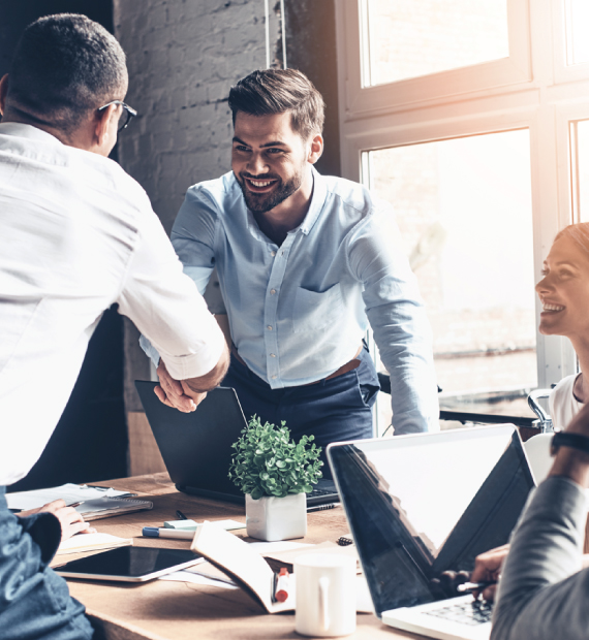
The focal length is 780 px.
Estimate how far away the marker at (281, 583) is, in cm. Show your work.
Opposite edges: (282, 567), (281, 602)
Physical span parallel to the image plane ≈ 5.3 cm
Apparent span = sqrt((282 - 281)^2 + (602 - 567)^2) = 35 px
Distance = focal length * physical span / apparent span = 780 * 5.3 / 35 = 118.1 cm
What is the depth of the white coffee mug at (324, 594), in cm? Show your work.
Opposite edges: (323, 552), (323, 636)
Physical span parallel to the image plane ≈ 11.1 cm
Apparent span = 636 - 552 = 84 px
Distance = focal length * physical span / apparent span = 780 * 11.1 / 84 = 103.1 cm
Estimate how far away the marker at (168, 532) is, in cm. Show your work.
Opposite edges: (142, 532), (195, 533)
Physical span parallel to the image plane ≈ 10.2 cm
Apparent span = sqrt((195 - 142)^2 + (533 - 532)^2) = 53 px
Distance = focal length * physical span / apparent span = 780 * 10.2 / 53 = 150.1 cm
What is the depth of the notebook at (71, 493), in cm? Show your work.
Opposite edges: (8, 493), (147, 509)
Physical span parallel to the image plane ≈ 32.3 cm
Apparent span = sqrt((147 - 8)^2 + (509 - 493)^2) = 140 px
Distance = focal length * physical span / apparent span = 780 * 32.3 / 140 = 180.0 cm
